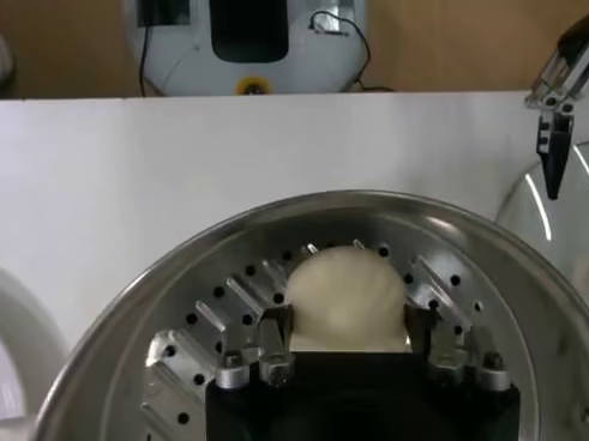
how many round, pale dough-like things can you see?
there's just one, held between the gripper's fingers.
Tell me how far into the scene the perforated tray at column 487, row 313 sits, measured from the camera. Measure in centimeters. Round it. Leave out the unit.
25
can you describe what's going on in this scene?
a gripper is holding a smooth, pale, bun-like item over a round metal pan with holes and raised ridges in its base. the pan is on a white table, with a clear, shiny lid-like object to the right and part of a white round dish to the left. another robot gripper hangs at the upper right, and there's a light-colored machine base with cables past the far edge of the table.
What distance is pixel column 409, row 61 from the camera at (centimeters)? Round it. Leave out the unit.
116
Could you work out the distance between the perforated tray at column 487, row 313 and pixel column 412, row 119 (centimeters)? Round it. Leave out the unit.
23
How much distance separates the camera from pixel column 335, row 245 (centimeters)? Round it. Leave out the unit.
25
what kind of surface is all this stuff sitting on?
it's a plain white tabletop.
